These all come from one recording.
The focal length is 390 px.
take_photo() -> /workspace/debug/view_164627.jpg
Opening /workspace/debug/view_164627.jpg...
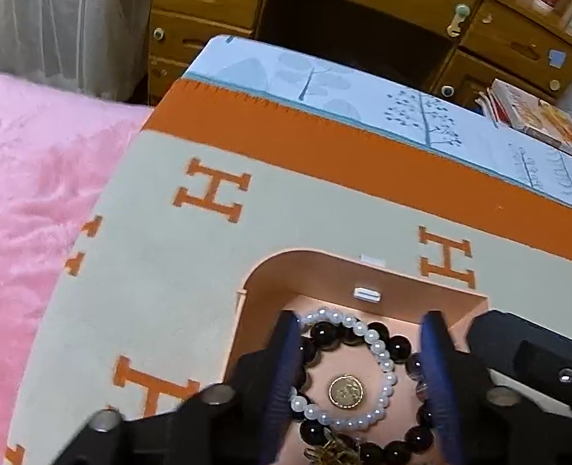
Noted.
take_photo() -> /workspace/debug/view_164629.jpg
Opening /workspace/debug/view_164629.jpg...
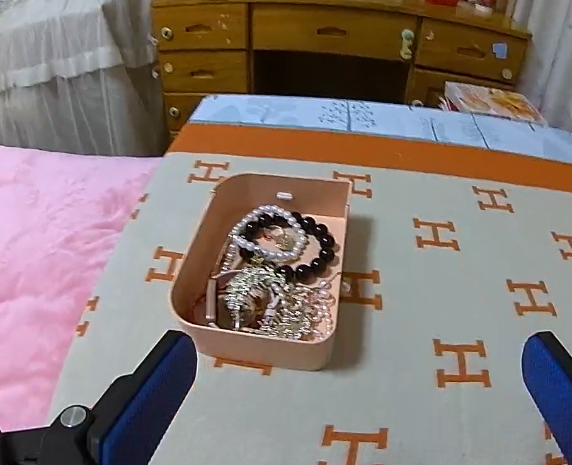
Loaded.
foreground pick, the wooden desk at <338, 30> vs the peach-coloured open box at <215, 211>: The peach-coloured open box.
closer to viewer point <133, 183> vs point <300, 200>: Point <300, 200>.
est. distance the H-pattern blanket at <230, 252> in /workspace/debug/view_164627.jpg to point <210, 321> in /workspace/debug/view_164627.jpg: 4.7 centimetres.
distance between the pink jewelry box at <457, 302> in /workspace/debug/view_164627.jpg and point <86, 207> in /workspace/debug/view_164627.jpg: 37.0 centimetres.
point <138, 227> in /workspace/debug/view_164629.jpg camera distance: 40.4 centimetres.
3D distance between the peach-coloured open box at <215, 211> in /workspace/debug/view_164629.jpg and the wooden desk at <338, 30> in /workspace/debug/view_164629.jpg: 88.1 centimetres.
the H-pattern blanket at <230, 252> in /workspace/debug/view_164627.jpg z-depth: 23.8 centimetres.
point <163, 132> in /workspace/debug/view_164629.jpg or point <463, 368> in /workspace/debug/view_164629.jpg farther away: Point <163, 132> in /workspace/debug/view_164629.jpg.
